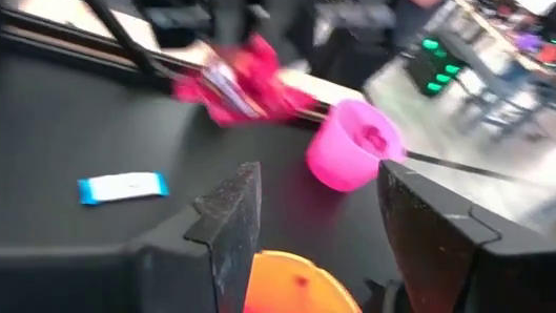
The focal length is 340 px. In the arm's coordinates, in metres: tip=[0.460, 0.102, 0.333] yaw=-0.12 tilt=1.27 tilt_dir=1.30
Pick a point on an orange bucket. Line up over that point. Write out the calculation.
Orange bucket: at (292, 287)
Where the gripper would land: below the image
Gap right in the image: about 0.108 m
Gap up in the image: about 0.087 m
Image right, in the arm's axes = (cos(yaw), sin(yaw)) = (cos(-0.12), sin(-0.12)) = (0.993, -0.120)
Image up, in the arm's axes = (-sin(yaw), cos(yaw)) = (0.120, 0.993)
Move = gap right * image right + gap up * image up = 0.108 * (0.993, -0.120) + 0.087 * (0.120, 0.993) = (0.118, 0.073) m
Goal = tip + move = (0.460, 0.102) + (0.118, 0.073) = (0.578, 0.175) m
Length of the move = sqrt(0.118^2 + 0.073^2) = 0.139 m
Lined up before moving (within 0.02 m)? 0.139 >= 0.02, so no
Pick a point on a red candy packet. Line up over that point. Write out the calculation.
Red candy packet: at (243, 94)
Where the gripper would land: below the image
Gap right in the image: about -0.021 m
Gap up in the image: about 0.077 m
Image right, in the arm's axes = (cos(yaw), sin(yaw)) = (cos(-0.12), sin(-0.12)) = (0.993, -0.120)
Image up, in the arm's axes = (-sin(yaw), cos(yaw)) = (0.120, 0.993)
Move = gap right * image right + gap up * image up = -0.021 * (0.993, -0.120) + 0.077 * (0.120, 0.993) = (-0.012, 0.079) m
Goal = tip + move = (0.460, 0.102) + (-0.012, 0.079) = (0.448, 0.181) m
Length of the move = sqrt((-0.012)^2 + 0.079^2) = 0.080 m
Lined up before moving (within 0.02 m)? 0.080 >= 0.02, so no
